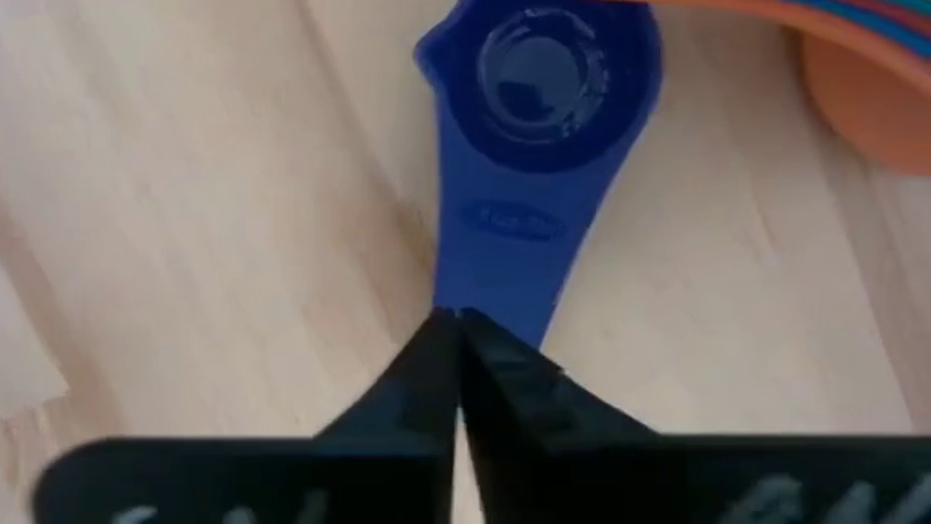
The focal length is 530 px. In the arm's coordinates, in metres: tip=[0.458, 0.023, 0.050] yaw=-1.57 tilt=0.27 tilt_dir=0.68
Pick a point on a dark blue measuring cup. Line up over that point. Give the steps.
Dark blue measuring cup: pixel (537, 123)
Where the gripper would land: (470, 296)
Gap right in the image ≈ 0.016 m
Gap up in the image ≈ 0.043 m
Image right, in the arm's axes = (cos(yaw), sin(yaw)) = (cos(-1.57), sin(-1.57)) = (0.001, -1.000)
Image up, in the arm's axes = (-sin(yaw), cos(yaw)) = (1.000, 0.001)
Move = gap right × image right + gap up × image up = 0.016 × (0.001, -1.000) + 0.043 × (1.000, 0.001) = (0.043, -0.016) m
New position = tip + move = (0.458, 0.023) + (0.043, -0.016) = (0.501, 0.007) m
Length of the move = √(0.043² + (-0.016)²) = 0.046 m
Lined up before moving (within 0.02 m)? 0.046 ≥ 0.02, so no
